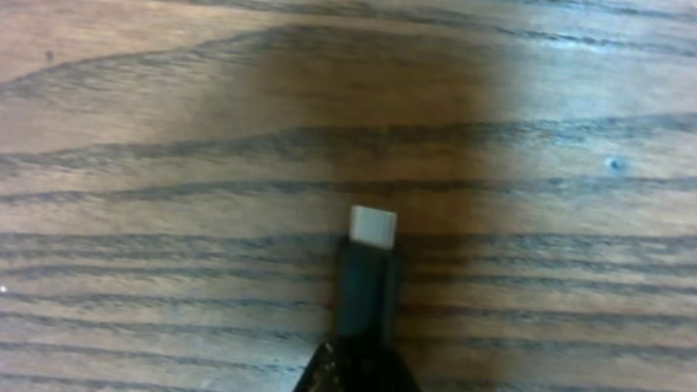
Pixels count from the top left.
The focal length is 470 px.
I need to know: is point (205, 295) over 0.068 m from the camera? (Y/N) Y
Tell me how far into the scene point (23, 195) sits, measured from the camera. Tell me briefly. 0.106 m from the camera.
I want to know how far point (131, 118) is from the camera. Tell me briefly. About 0.098 m from the camera.
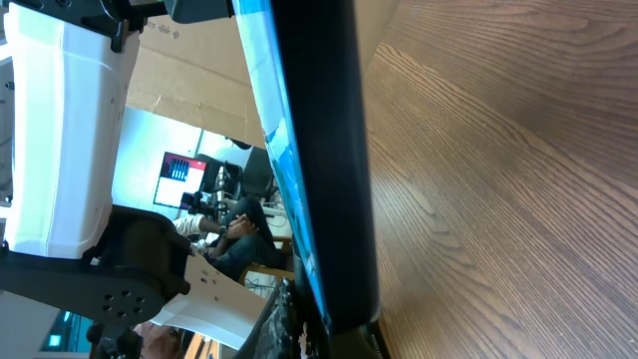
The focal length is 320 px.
I need to know: is point (243, 170) over 1.7 m from the camera? (Y/N) Y
Tell me how far into the scene point (523, 81) sits, measured from the camera. Tell me briefly. 0.396 m from the camera.
I want to know how far point (606, 307) is from the camera. Tell me briefly. About 0.271 m from the camera.
